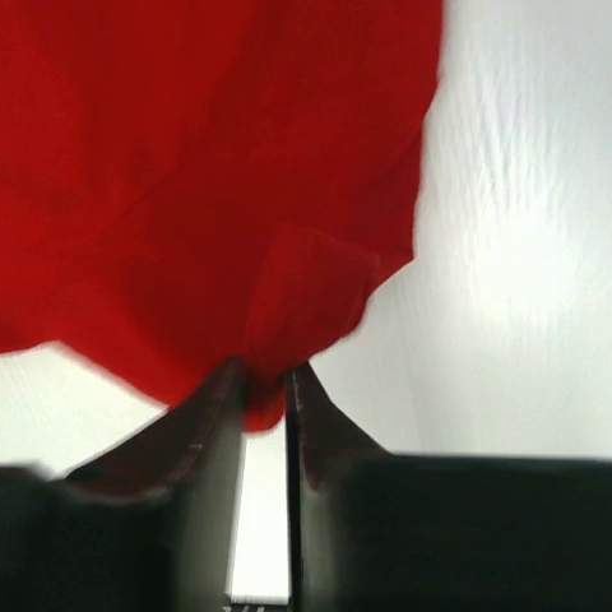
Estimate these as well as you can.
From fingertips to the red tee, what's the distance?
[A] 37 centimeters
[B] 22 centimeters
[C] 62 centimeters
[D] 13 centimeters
D
